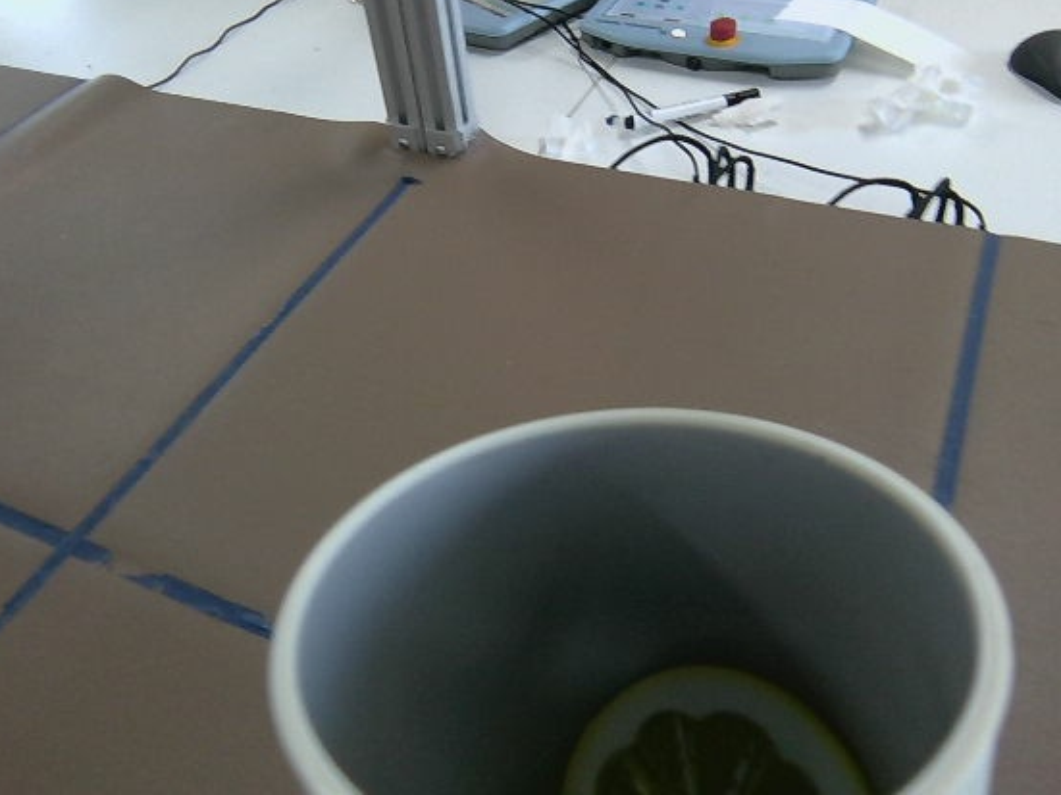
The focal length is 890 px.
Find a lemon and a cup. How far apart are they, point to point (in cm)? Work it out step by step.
Lemon: at (694, 728), depth ≈ 15.1 cm
Cup: at (561, 559), depth ≈ 15.8 cm
Difference across the image ≈ 3.5 cm
Depth difference = 15.8 - 15.1 = 0.7 cm
Total distance = √(difference across the image² + depth difference²) = √(3.5² + 0.7²) = 3.6 cm
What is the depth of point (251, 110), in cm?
77.9
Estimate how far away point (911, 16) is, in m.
1.00
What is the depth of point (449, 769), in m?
0.15
